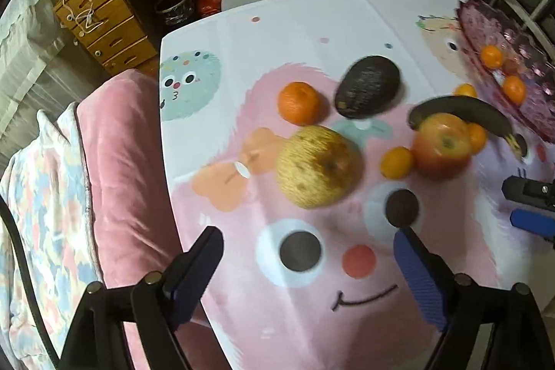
Reading the photo row by row from the top, which of the dark avocado or the red apple would you reach first?
=> The dark avocado
If the picture were rotated 90 degrees clockwise, would the dark avocado appear above or below the blackened banana?
=> Above
If the camera pans left, will the blackened banana drift toward the middle of the frame?
=> No
To help a person at the camera spot the red apple, should I tell them it's right or left of the yellow-brown pear?
=> Right
